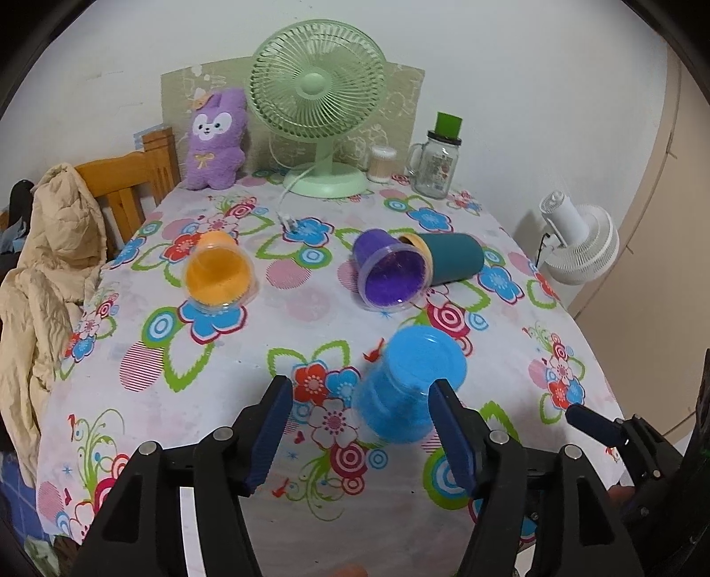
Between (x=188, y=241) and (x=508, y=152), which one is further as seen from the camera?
(x=508, y=152)

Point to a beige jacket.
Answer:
(49, 266)

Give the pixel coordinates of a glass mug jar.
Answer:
(437, 164)

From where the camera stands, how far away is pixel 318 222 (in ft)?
1.336

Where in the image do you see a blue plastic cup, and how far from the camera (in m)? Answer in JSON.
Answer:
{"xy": [406, 384], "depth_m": 0.149}

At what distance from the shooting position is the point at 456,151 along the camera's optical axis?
1.515 feet

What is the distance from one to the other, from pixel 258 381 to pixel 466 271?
0.884 ft

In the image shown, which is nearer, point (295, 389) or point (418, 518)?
point (418, 518)

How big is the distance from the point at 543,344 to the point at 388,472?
0.251 meters

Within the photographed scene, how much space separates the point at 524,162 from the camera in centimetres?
60.8

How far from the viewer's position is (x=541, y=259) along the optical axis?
68.8 centimetres

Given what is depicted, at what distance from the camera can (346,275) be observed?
12.85 inches

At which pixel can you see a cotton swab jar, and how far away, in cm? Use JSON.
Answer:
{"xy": [382, 164], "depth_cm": 52.7}

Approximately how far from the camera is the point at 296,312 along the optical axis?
0.914ft

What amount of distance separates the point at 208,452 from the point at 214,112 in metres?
0.600

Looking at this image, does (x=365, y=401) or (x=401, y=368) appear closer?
(x=401, y=368)

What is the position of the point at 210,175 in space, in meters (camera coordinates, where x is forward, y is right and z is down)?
(0.445, -0.298, -0.271)

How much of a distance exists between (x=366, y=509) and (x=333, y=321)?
0.589 ft

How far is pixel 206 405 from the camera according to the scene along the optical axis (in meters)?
0.196

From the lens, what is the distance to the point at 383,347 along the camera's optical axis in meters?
0.262

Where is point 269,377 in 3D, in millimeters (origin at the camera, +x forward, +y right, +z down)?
(224, -77, 59)

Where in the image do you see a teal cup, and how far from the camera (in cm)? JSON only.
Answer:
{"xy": [452, 257], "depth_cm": 30.6}

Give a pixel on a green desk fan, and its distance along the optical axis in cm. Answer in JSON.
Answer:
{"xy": [317, 115], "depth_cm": 33.1}
